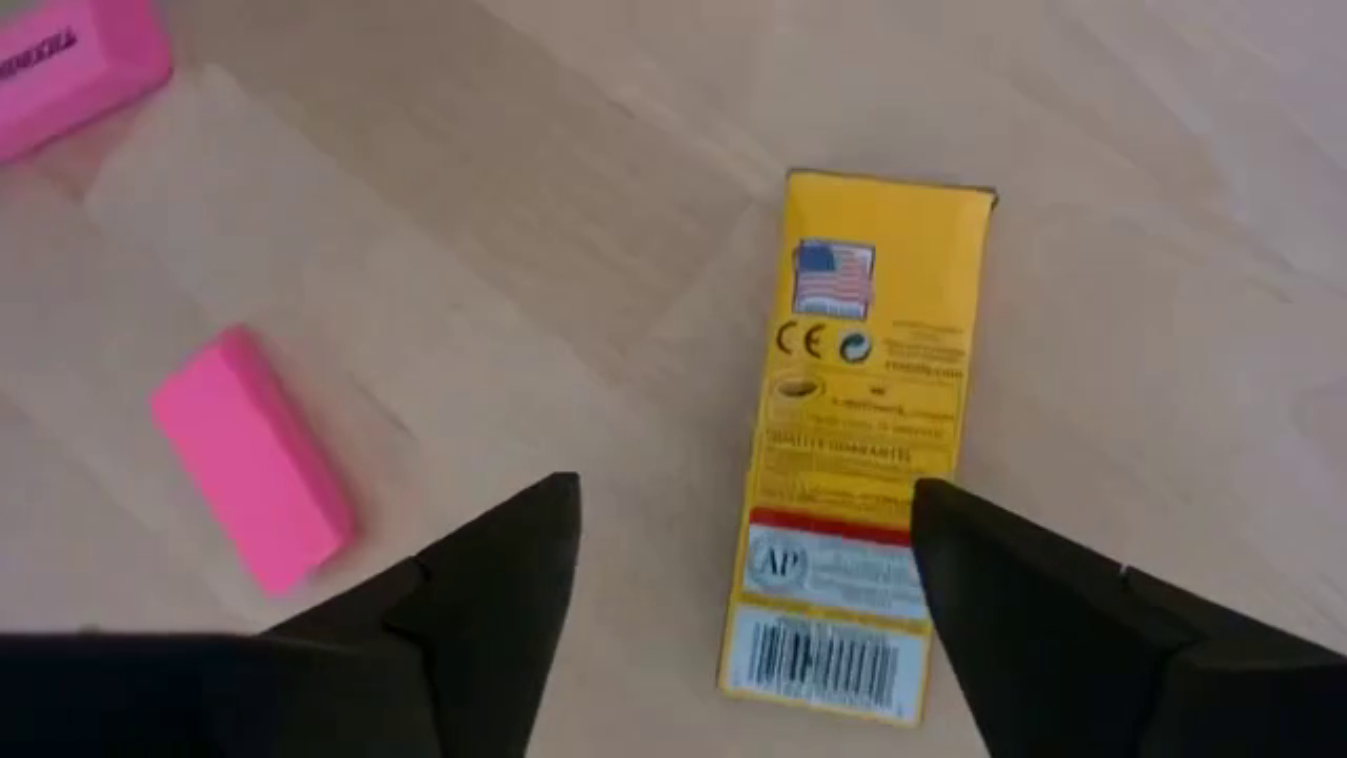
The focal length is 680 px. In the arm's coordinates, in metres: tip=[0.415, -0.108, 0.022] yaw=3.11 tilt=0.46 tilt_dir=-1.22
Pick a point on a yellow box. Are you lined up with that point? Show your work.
Yellow box: at (857, 430)
Spot straight below the gripper: (751, 497)
Gap right in the picture ~ 0.019 m
Gap up in the picture ~ 0.012 m
Picture right, in the arm's axes = (cos(yaw), sin(yaw)) = (cos(3.11), sin(3.11)) = (-1.000, 0.032)
Picture up, in the arm's axes = (-sin(yaw), cos(yaw)) = (-0.032, -1.000)
Move = gap right * picture right + gap up * picture up = 0.019 * (-1.000, 0.032) + 0.012 * (-0.032, -1.000) = (-0.019, -0.011) m
New position = tip + move = (0.415, -0.108) + (-0.019, -0.011) = (0.396, -0.119) m
Length of the move = sqrt((-0.019)**2 + (-0.011)**2) = 0.022 m
Lined up (within 0.02 m)? 0.022 >= 0.02, so no
